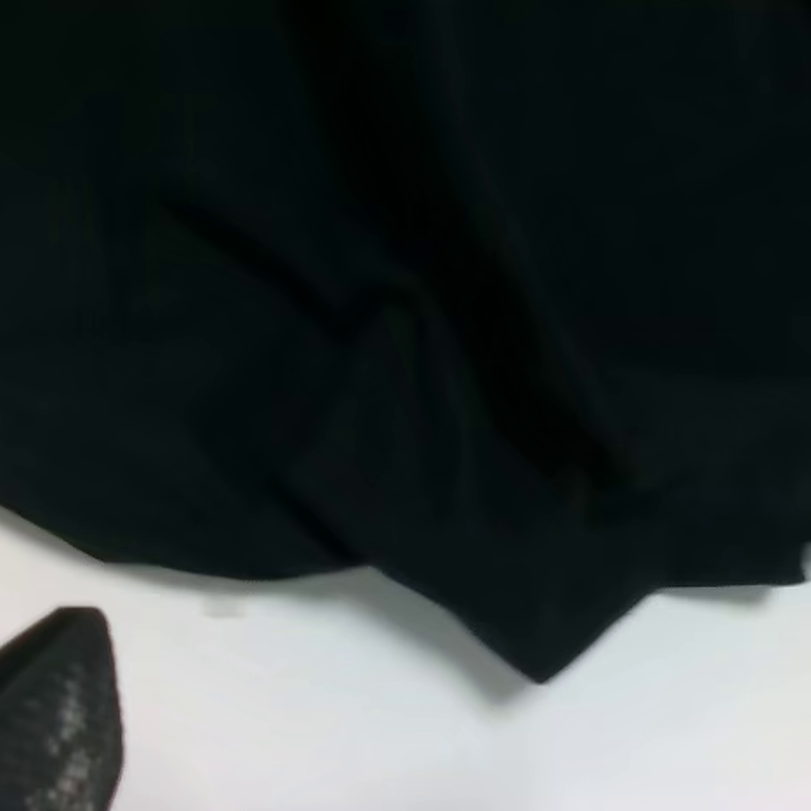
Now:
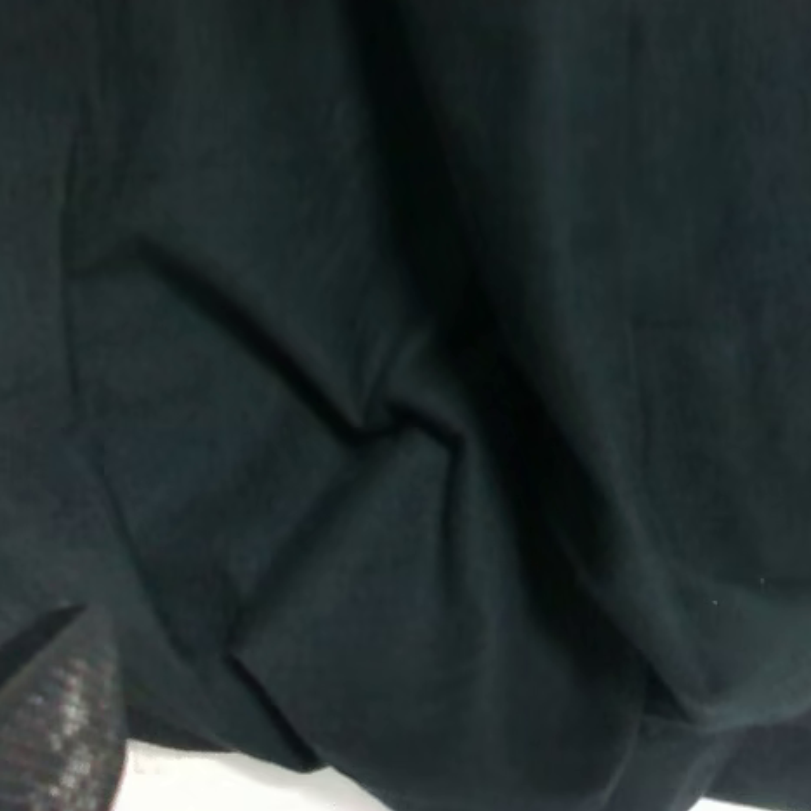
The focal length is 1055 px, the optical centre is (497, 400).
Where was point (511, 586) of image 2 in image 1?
[479, 410]
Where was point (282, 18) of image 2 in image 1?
[230, 18]
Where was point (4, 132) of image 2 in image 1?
[53, 132]
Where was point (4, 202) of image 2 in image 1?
[61, 181]
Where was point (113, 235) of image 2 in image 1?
[140, 193]
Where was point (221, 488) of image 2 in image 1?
[251, 371]
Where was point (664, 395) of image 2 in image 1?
[569, 252]
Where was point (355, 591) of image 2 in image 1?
[362, 428]
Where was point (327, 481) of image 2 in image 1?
[327, 355]
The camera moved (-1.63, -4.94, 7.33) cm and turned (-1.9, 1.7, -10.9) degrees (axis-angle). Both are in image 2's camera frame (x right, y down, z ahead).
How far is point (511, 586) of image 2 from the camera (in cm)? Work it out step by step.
Same point in image 1: (479, 410)
Lens distortion: small
With the camera's turn undone = (479, 410) rotated by (1.9, -1.7, 10.9) degrees = (450, 369)
Disparity in y = 369 - 586 = -217 px
Pixels from centre = 369 - 400 = -31 px
Depth = (focal length × move down - pixels from centre × move ahead) / disparity = (1055 × (-4.94) - (-31) × 7.33) / (-217) = (-5211.7 - (-227.23)) / (-217) = -4984.47 / (-217) = 23.0 cm
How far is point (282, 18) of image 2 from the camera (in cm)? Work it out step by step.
Same point in image 1: (230, 18)
Lens distortion: small
With the camera's turn undone = (230, 18) rotated by (1.9, -1.7, 10.9) degrees = (275, -72)
Disparity in y = -72 - 18 = -90 px
Pixels from centre = -72 - 400 = -472 px
Depth = (focal length × move down - pixels from centre × move ahead) / disparity = (1055 × (-4.94) - (-472) × 7.33) / (-90) = (-5211.7 - (-3459.76)) / (-90) = -1751.94 / (-90) = 19.5 cm
